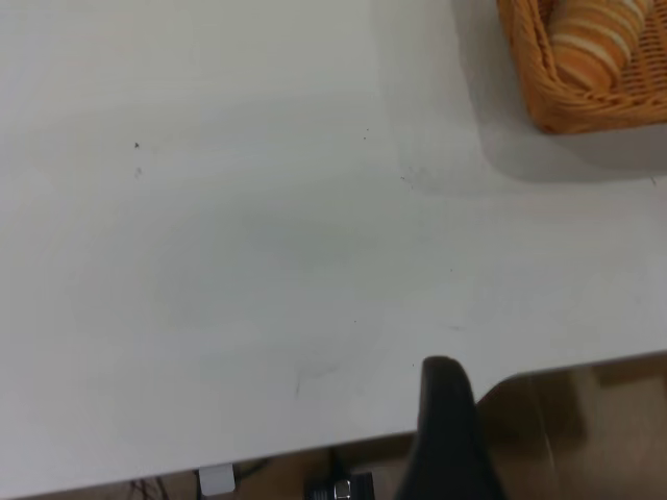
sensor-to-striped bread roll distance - 43.4 centimetres
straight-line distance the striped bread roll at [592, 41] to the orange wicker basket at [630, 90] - 6.0 centimetres
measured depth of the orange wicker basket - 47.0 centimetres
